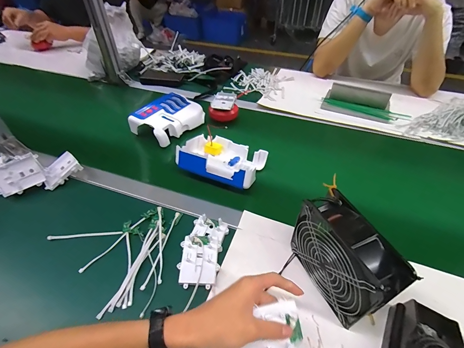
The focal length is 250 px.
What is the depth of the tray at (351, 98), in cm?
81.9
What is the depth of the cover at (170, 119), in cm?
73.1
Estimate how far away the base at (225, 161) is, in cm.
60.8
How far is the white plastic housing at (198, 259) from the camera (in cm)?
44.1
